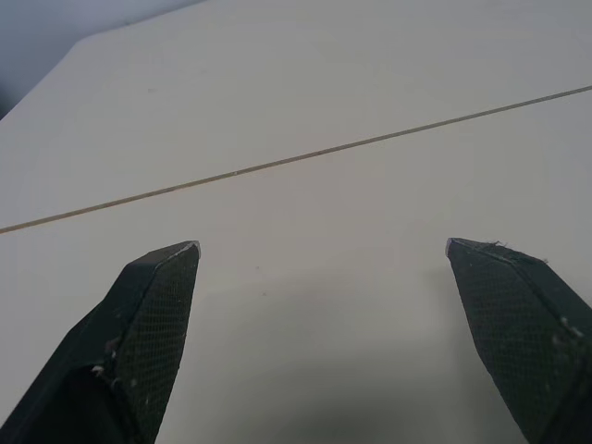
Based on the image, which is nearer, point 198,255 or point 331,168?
point 198,255

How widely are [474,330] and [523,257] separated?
0.023 m

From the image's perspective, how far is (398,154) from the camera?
0.185 meters

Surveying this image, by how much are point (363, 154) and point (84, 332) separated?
159 mm

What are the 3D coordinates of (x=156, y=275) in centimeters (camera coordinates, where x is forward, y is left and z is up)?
(7.2, 2.8, -1.1)

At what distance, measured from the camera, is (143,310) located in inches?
2.57

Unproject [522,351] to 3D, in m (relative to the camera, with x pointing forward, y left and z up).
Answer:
(0.068, -0.043, -0.024)

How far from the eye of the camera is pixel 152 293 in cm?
6.9

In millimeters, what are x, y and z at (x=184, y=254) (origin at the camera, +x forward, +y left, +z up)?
(88, 27, -8)

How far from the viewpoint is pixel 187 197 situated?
0.203 meters

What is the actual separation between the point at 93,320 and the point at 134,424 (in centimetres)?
1.9

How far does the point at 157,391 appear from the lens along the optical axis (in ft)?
0.228

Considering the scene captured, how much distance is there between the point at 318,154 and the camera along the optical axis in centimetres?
20.3

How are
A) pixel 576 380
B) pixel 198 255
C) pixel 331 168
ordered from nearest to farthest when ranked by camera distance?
1. pixel 576 380
2. pixel 198 255
3. pixel 331 168

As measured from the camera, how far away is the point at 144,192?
218 mm

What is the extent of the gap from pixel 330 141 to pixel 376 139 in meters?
0.026

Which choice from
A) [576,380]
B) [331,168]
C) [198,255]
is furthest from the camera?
[331,168]

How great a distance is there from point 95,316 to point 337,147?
0.531ft

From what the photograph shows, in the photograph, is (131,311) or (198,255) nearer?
(131,311)

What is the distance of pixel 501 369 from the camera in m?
0.075

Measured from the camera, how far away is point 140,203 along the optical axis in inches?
8.28
